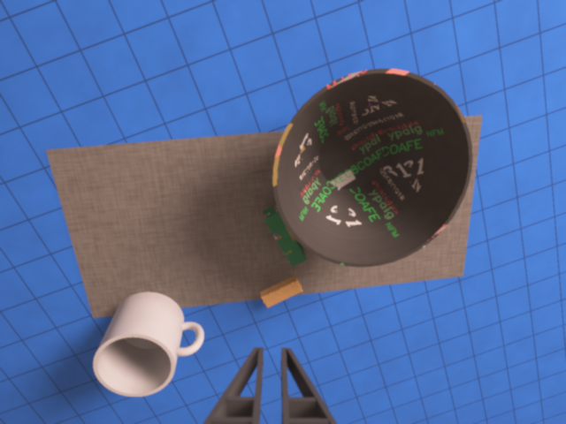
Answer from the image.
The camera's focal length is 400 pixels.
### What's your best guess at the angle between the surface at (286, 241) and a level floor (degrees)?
0 degrees

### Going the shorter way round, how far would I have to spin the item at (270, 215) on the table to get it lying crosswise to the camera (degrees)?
62 degrees

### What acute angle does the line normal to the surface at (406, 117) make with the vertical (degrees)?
54 degrees

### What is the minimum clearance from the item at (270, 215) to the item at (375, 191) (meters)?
0.035 meters

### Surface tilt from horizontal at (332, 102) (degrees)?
56 degrees

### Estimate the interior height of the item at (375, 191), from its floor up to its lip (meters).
0.088 meters

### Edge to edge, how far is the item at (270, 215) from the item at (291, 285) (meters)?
0.028 meters

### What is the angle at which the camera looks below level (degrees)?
68 degrees

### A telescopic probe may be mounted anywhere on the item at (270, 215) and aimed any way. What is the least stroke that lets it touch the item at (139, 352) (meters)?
0.142 meters

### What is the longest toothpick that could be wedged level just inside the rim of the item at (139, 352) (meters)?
0.083 meters

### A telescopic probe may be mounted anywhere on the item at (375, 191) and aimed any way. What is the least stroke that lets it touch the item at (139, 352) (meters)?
0.187 meters

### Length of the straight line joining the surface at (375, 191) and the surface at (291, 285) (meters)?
0.166 meters

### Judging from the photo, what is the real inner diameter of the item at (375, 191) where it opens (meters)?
0.201 meters

